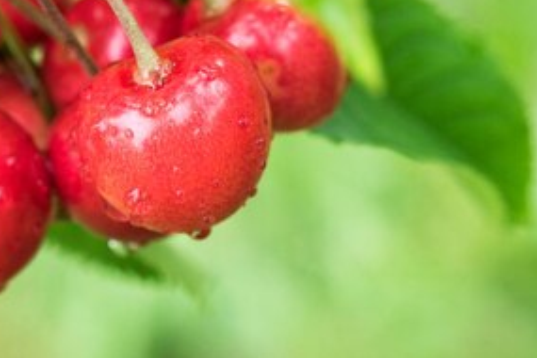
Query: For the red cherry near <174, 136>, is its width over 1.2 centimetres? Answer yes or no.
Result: yes
